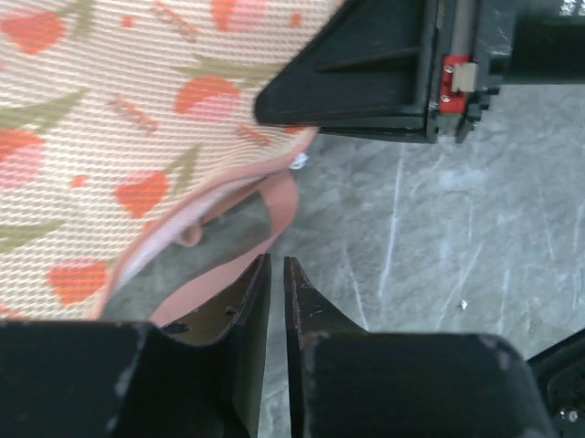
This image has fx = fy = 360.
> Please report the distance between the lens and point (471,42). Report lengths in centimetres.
11.9
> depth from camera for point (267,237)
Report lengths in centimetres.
22.0
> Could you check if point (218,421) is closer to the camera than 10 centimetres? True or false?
True.
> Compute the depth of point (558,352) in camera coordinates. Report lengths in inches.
13.0
